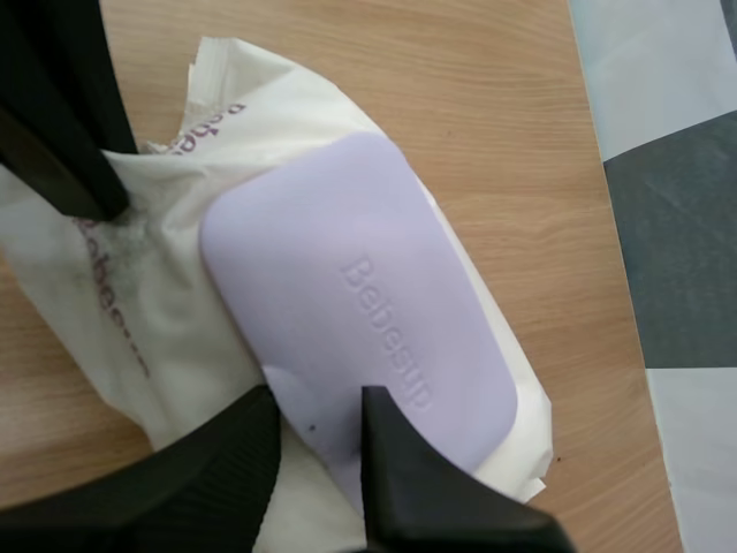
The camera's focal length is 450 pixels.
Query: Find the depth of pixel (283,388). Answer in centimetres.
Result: 10.8 cm
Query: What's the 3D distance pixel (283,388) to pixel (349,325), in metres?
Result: 0.022 m
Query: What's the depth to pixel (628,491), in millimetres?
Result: 271 mm
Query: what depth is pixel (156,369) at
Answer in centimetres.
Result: 11.3 cm
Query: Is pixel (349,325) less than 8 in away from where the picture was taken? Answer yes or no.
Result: yes
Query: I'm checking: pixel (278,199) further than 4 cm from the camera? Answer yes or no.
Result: yes
